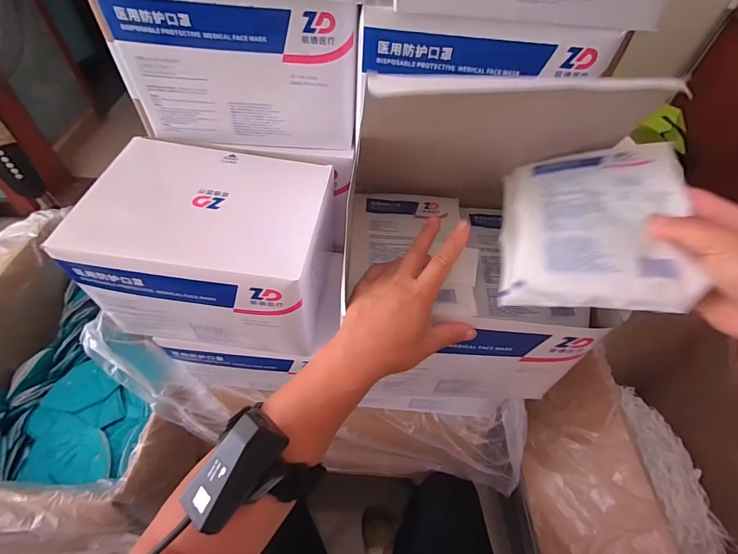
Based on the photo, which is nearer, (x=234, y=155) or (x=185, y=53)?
(x=185, y=53)

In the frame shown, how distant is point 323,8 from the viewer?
36.8 cm

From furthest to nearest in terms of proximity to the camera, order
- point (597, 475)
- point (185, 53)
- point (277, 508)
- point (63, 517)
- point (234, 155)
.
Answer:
point (597, 475) > point (63, 517) > point (234, 155) > point (185, 53) > point (277, 508)

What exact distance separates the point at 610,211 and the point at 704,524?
937 millimetres

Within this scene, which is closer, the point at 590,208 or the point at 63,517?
the point at 590,208

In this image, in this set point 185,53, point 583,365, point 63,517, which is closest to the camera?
point 185,53

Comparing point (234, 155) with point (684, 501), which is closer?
point (234, 155)

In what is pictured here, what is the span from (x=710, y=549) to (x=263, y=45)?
4.160ft

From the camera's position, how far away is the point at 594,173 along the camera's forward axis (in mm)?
326

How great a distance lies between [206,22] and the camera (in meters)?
0.375

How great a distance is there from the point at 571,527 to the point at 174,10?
917 millimetres

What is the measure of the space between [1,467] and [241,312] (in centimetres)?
65.8

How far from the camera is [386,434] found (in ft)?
2.109

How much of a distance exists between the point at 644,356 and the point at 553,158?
0.999 metres

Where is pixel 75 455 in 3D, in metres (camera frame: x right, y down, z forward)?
(-0.546, 0.331, 0.679)

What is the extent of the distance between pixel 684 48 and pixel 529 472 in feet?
4.503

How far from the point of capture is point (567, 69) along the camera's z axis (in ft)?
1.247

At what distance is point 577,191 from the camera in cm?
31.4

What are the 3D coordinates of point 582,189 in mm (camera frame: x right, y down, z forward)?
(184, -76, 315)

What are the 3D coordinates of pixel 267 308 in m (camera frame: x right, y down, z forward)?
(-0.110, 0.034, 0.397)

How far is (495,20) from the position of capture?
1.129 feet

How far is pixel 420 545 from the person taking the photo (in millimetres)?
596

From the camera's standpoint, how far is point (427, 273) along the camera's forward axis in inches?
12.27
